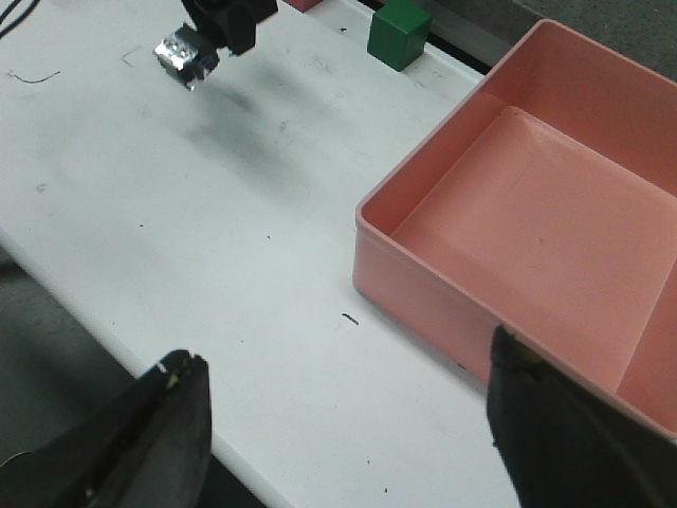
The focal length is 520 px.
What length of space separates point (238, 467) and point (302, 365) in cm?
8.2

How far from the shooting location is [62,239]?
43.1 cm

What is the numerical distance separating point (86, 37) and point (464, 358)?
0.505 m

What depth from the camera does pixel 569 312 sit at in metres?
0.448

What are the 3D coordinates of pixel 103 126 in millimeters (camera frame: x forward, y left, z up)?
(501, 221, 110)

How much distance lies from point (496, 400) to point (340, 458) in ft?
0.931

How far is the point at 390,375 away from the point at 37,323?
95.9 cm

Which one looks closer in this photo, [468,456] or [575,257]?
[468,456]

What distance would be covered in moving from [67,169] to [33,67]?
0.144m

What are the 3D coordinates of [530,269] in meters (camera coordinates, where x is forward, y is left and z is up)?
(0.466, -0.174, -0.025)

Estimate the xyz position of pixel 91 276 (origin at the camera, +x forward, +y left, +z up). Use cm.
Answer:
(41.7, 19.4, -2.8)

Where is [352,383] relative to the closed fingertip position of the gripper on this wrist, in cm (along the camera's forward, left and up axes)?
(27.9, -1.0, -7.6)

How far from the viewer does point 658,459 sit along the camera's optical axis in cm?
6.8

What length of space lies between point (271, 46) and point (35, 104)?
250 millimetres

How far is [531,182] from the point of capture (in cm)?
52.1

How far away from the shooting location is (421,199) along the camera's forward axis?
48.9 centimetres

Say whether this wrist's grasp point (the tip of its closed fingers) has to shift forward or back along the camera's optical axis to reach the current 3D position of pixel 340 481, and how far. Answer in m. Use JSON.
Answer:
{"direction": "forward", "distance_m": 0.242}

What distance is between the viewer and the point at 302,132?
1.736 ft

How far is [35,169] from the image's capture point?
46.5 centimetres

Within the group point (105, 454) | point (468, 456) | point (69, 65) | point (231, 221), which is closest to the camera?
point (105, 454)

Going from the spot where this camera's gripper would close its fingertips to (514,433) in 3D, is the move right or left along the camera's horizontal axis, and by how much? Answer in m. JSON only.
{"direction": "right", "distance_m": 0.031}

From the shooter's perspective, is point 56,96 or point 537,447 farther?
point 56,96

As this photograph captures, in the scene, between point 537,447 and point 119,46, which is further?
point 119,46

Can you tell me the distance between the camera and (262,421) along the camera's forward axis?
373mm

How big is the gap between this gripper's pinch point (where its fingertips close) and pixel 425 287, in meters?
0.246

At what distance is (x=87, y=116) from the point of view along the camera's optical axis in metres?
0.505

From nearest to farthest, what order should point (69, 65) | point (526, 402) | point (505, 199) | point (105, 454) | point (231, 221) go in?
point (105, 454) → point (526, 402) → point (231, 221) → point (505, 199) → point (69, 65)
